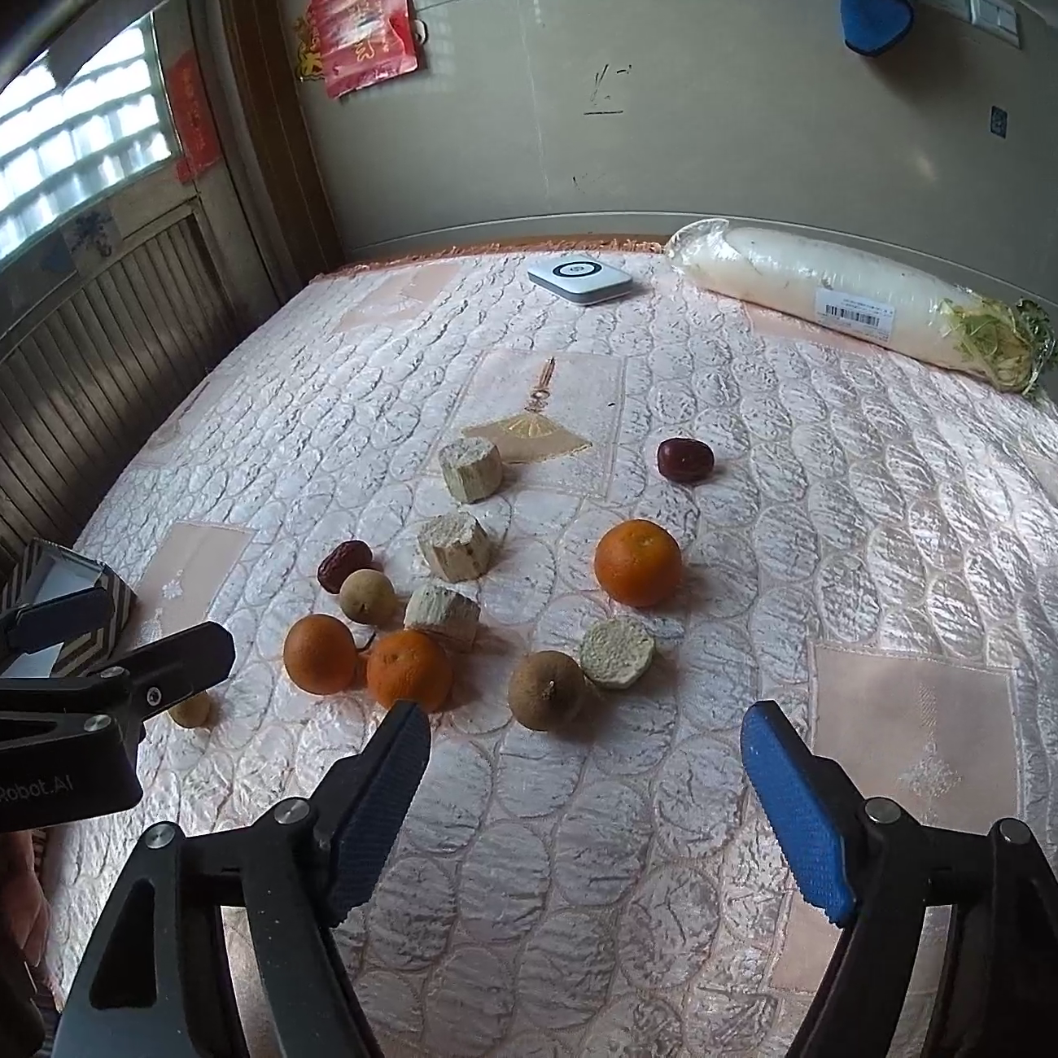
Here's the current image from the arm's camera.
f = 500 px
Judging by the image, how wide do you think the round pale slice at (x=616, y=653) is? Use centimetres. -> 2.8 cm.
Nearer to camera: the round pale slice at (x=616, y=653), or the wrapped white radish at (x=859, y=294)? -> The round pale slice.
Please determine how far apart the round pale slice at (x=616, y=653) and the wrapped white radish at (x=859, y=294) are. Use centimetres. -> 31.3 cm.
